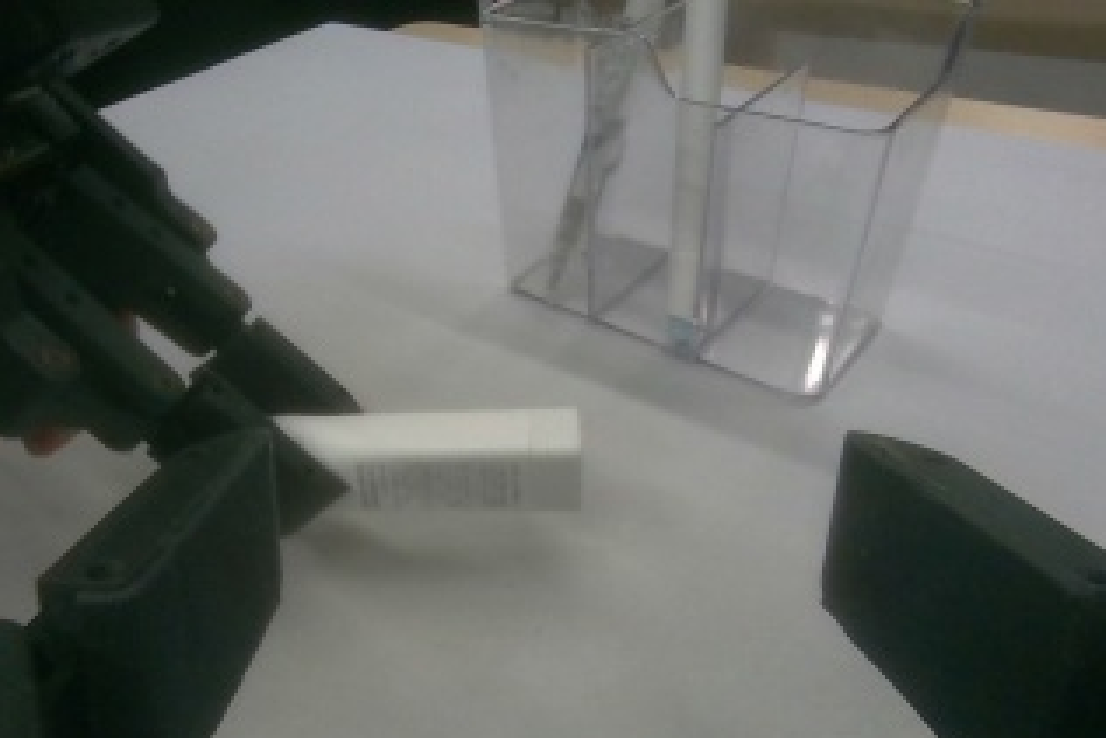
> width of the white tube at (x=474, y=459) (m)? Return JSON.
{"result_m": 0.023}
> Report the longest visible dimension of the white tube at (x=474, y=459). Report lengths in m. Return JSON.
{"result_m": 0.061}
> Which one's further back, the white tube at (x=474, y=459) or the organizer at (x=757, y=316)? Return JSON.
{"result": "organizer"}
